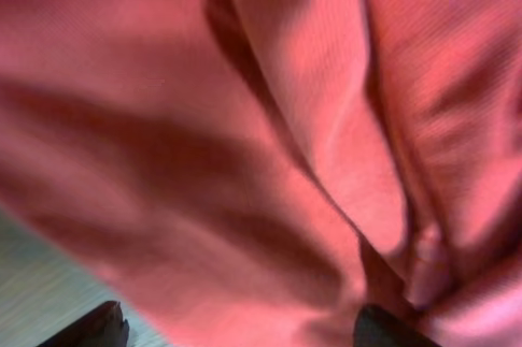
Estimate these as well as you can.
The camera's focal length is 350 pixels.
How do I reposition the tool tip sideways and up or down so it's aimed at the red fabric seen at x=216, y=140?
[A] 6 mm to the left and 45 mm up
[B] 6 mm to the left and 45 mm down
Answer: [A] 6 mm to the left and 45 mm up
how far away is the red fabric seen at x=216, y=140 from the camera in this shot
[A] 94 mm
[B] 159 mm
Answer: [A] 94 mm
